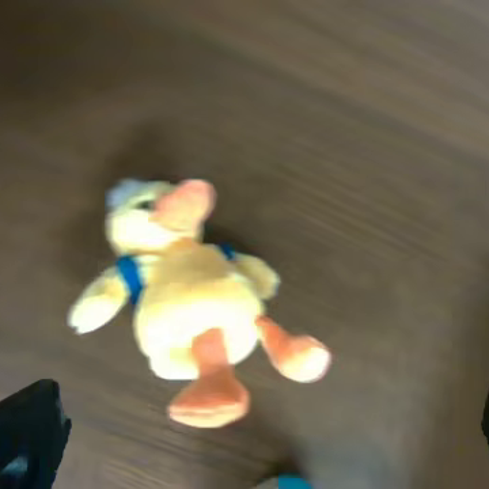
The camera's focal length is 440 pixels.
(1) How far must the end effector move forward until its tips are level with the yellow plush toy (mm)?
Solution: 112 mm.
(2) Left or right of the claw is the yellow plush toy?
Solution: Left.
